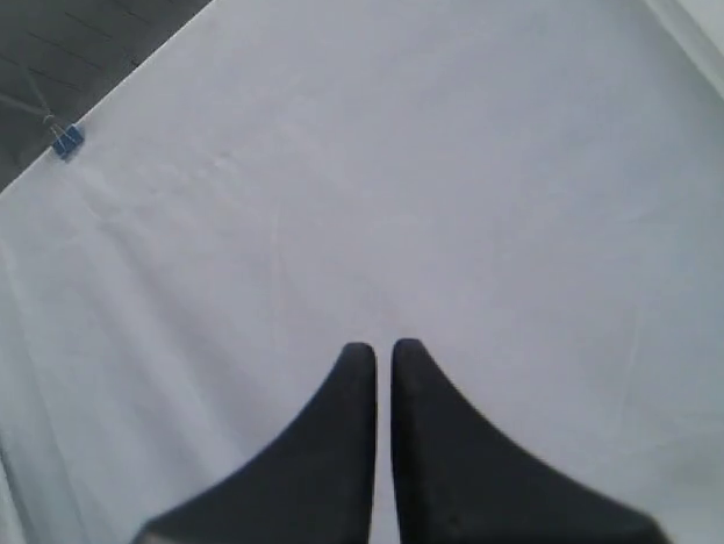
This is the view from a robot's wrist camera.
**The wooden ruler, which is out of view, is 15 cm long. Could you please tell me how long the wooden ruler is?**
The wooden ruler is 15 cm long.

**What's the z-distance of point <117, 115> from the camera (centimeters)?**
85.8 cm

**Looking at this photo, what's the depth of the small blue clip at <69, 142> (centimeters)?**
86.6 cm

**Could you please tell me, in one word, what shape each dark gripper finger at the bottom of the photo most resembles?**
Triangle

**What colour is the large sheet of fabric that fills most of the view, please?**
The large sheet of fabric is white.

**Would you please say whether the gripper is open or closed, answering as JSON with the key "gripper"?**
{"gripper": "closed"}

**Are the camera and point <213, 167> more than 110 cm apart?**
no

**What depth would a depth sensor at the camera report for point <575, 277> (centimeters)?**
65.3 cm

